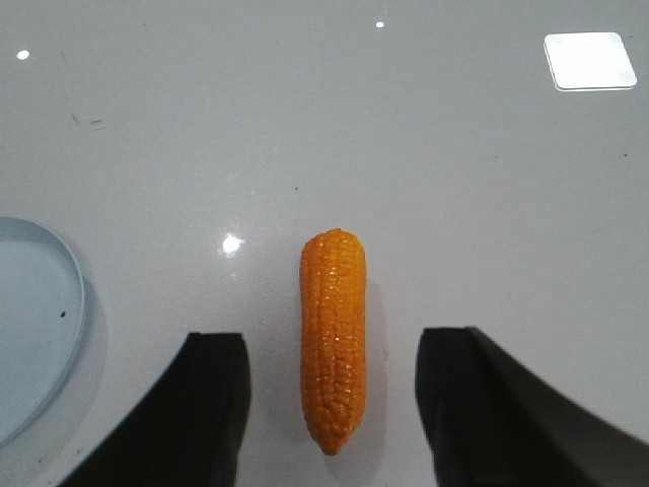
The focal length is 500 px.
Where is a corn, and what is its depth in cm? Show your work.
Position in the image: (332, 268)
Edge pixels: (333, 229), (333, 454)
Apparent span = 454 − 229 = 225 px
Real span ≈ 13.6 cm
Distance = focal length × real span / apparent span = 500 × 13.6 / 225 = 30.2 cm
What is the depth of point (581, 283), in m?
0.35
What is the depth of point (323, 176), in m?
0.41
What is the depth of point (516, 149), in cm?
40.9
